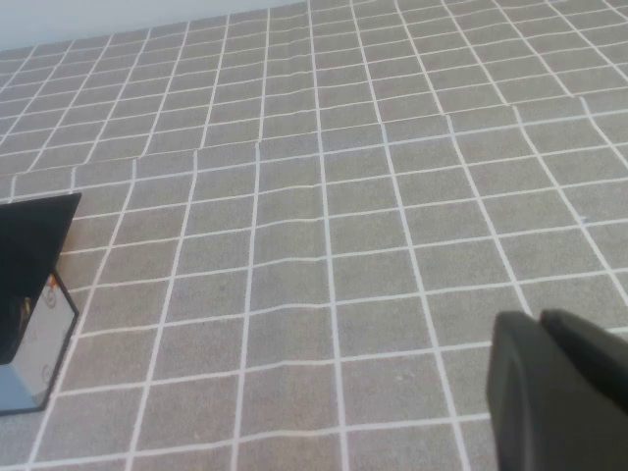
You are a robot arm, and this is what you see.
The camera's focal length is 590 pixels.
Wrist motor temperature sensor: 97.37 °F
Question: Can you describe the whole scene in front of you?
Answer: Most of the view is a grey tiled surface crossed by a grid of whitish grout lines. A box-like object with a black top and a light grey side is partly in view at the left edge. A blurry dark shape, probably part of my gripper, fills the lower right corner.

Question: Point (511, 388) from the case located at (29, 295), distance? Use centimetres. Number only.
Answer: 27.1

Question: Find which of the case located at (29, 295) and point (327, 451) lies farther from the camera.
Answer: case located at (29, 295)

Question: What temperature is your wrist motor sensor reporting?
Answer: The wrist motor sensor is reporting 97.37 °F.

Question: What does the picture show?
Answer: It shows a grey tiled surface with pale grout lines, a black and light grey box-like object at the left edge, and part of a dark gripper at the lower right.

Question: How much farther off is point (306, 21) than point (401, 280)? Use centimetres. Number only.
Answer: 34.1

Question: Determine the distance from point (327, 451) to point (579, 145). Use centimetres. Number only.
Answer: 28.3

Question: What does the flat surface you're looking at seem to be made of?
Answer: It seems to be made of ceramic or stone tiles with pale grout between them.

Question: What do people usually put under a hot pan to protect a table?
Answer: A trivet or heat-proof mat

